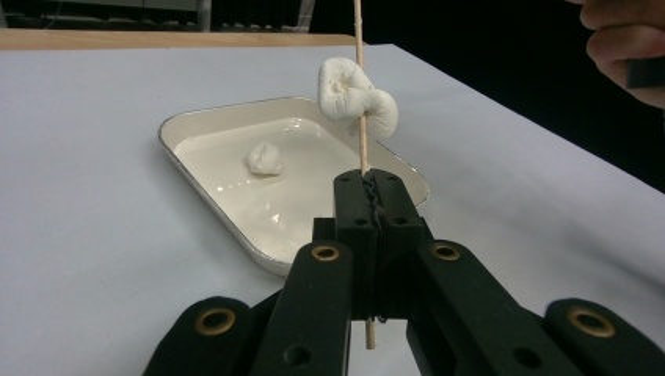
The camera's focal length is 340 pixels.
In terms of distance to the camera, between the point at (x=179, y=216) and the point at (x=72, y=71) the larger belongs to the point at (x=72, y=71).
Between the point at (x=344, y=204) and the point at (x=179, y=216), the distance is 14 centimeters.
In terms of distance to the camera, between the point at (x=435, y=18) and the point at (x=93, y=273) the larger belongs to the point at (x=435, y=18).
